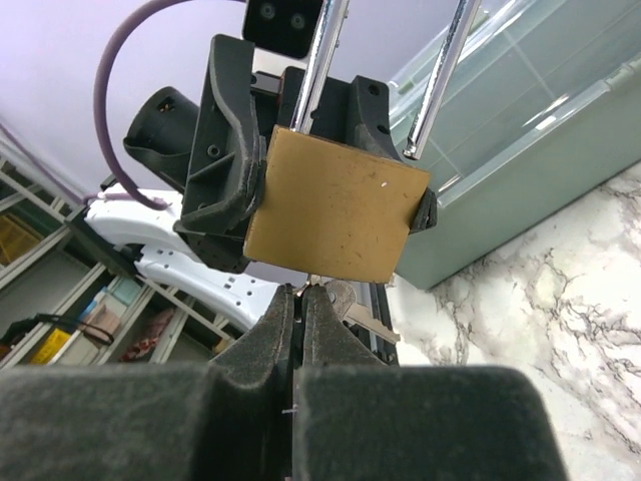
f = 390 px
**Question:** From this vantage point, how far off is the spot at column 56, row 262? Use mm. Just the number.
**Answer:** 2476

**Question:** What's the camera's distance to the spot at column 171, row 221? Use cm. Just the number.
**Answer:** 38.3

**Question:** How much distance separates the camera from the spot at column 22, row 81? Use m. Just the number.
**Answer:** 0.674

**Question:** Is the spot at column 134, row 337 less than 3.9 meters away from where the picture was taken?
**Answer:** yes

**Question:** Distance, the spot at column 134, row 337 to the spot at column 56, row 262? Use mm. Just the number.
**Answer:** 688

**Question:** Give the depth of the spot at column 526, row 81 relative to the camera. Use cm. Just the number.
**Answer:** 37.1

